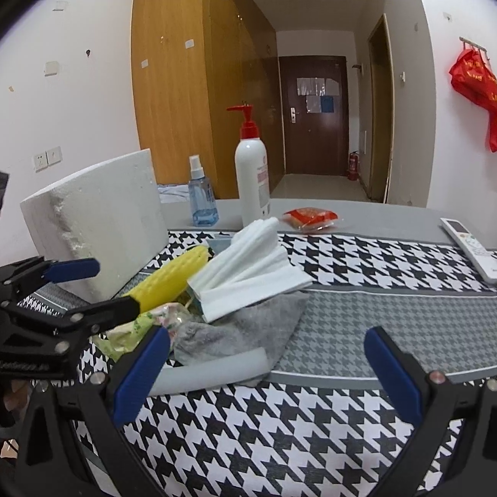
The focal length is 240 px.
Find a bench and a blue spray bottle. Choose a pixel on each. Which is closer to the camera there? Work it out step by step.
Bench: at (343, 428), depth ≈ 12.5 cm
Blue spray bottle: at (201, 199), depth ≈ 38.9 cm
Comparison: 12.5 < 38.9
Answer: bench
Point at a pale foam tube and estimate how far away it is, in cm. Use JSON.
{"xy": [209, 373], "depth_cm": 15.9}
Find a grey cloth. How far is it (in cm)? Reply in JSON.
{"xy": [251, 333], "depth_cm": 18.7}
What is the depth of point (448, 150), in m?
0.86
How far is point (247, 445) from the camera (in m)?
0.12
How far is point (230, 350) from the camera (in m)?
0.18
